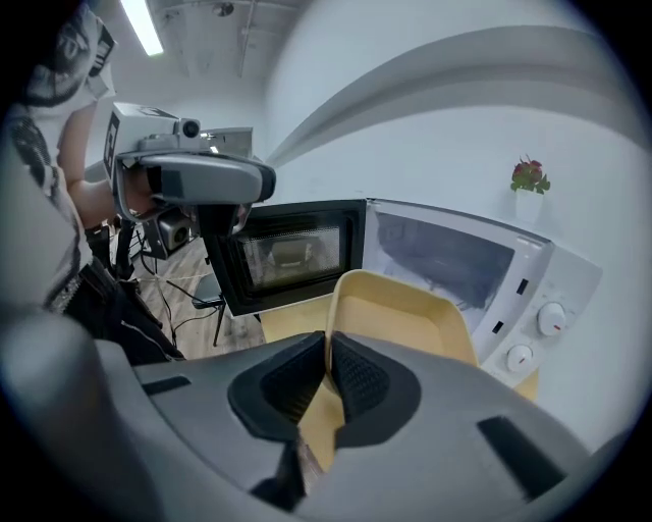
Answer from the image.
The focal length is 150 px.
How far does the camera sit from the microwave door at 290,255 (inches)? Roughly 13.4 inches
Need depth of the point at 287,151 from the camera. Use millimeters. Roughly 1678 millimeters
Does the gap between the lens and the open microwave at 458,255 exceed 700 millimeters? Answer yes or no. No
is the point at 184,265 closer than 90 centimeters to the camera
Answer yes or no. No
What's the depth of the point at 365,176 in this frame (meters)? Roughly 0.756 meters
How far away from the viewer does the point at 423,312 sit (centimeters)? Roughly 16.5 centimeters
